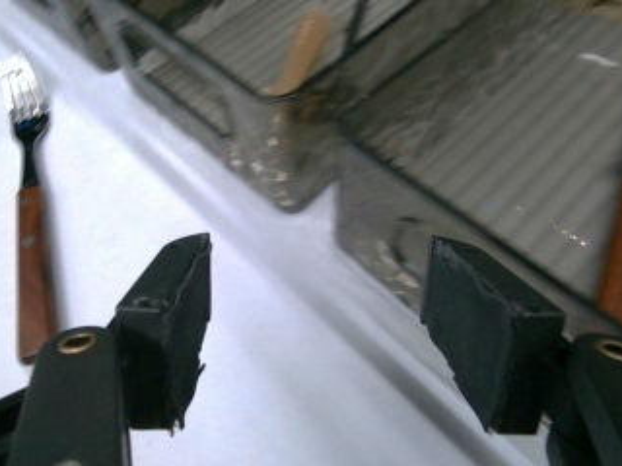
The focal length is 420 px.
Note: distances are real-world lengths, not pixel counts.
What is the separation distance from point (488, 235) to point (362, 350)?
96 mm

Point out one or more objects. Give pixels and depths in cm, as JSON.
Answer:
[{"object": "fork", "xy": [32, 263], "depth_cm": 19.2}]

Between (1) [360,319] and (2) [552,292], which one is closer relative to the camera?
(2) [552,292]

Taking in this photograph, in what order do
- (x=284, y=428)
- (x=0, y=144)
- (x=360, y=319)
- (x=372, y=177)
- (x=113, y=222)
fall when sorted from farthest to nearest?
(x=0, y=144)
(x=113, y=222)
(x=360, y=319)
(x=284, y=428)
(x=372, y=177)

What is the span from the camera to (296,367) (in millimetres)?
174

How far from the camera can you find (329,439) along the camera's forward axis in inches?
6.34

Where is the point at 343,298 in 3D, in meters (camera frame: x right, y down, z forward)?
(0.014, 0.029, 0.190)

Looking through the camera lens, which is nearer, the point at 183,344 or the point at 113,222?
the point at 183,344

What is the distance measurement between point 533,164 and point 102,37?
261mm

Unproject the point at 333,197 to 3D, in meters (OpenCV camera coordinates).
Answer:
(0.011, -0.018, 0.217)

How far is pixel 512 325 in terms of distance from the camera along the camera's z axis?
0.07m

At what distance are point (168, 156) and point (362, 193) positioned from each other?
0.431 feet

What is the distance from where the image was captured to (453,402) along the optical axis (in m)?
0.17

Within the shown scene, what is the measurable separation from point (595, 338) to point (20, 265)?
222mm

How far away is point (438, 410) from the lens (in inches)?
6.54

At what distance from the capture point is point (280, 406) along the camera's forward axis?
0.17 metres

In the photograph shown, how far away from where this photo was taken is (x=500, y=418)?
0.246 ft

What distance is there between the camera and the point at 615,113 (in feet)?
0.78
